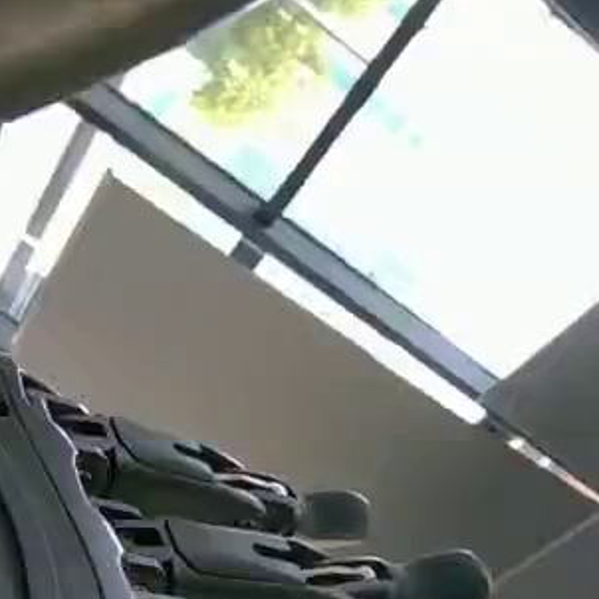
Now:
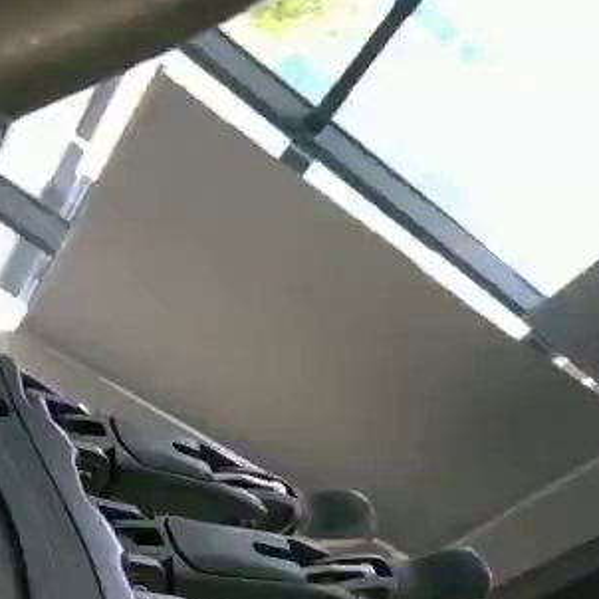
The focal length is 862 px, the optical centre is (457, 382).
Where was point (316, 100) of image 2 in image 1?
[267, 195]
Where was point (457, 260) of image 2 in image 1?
[409, 347]
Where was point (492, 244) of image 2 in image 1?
[446, 330]
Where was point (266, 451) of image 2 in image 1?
hidden
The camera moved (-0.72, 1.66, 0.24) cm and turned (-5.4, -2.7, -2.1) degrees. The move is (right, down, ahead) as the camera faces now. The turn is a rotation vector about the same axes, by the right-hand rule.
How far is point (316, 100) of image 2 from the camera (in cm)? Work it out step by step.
In image 1: (267, 195)
Lens distortion: small
Corrected for the turn = (267, 195) rotated by (5.4, 2.7, 2.1) degrees = (313, 104)
Disparity in y = 104 − 100 = 4 px, too small to triangulate
Depth ≈ 337.5 cm
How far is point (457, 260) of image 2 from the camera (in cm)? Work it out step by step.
In image 1: (409, 347)
Lens distortion: small
Corrected for the turn = (409, 347) rotated by (5.4, 2.7, 2.1) degrees = (452, 264)
Disparity in x = 452 − 457 = -5 px, too small to triangulate
Depth ≈ 363.3 cm
